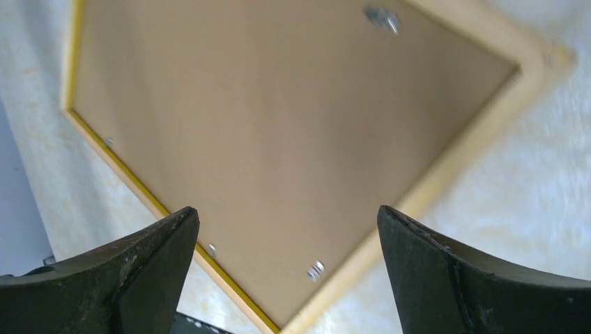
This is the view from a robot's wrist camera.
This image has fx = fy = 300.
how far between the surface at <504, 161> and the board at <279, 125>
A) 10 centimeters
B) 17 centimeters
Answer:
B) 17 centimeters
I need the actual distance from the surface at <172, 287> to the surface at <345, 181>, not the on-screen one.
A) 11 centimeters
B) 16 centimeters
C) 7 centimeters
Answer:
B) 16 centimeters
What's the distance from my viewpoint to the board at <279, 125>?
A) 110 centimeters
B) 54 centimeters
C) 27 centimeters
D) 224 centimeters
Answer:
C) 27 centimeters
